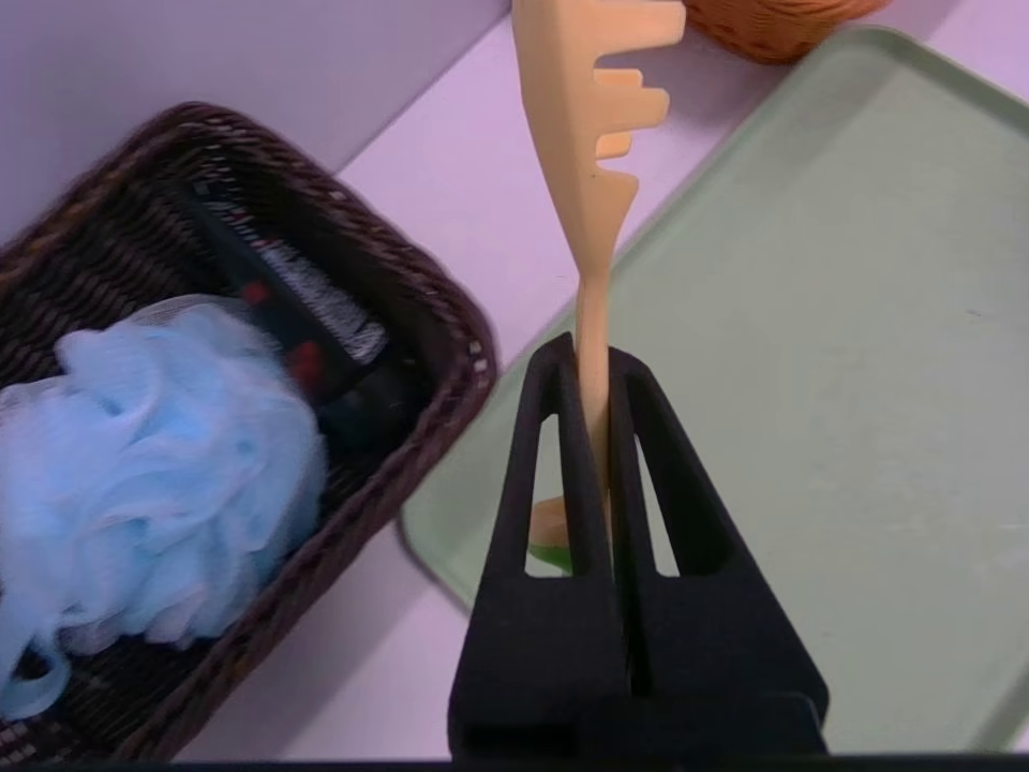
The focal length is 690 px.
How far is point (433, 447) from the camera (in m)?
0.25
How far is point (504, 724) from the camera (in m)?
0.07
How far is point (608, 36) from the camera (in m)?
0.11
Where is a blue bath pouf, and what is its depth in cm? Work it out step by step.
Position in the image: (150, 473)
Edges: (58, 340), (189, 644)
Span in pixels = sqrt((189 - 58)^2 + (644 - 340)^2) = 331 px
Real span ≈ 12.9 cm
Depth = focal length * real span / span in pixels = 690 * 12.9 / 331 = 26.9 cm
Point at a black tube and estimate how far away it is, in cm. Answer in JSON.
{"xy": [299, 312], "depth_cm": 28.7}
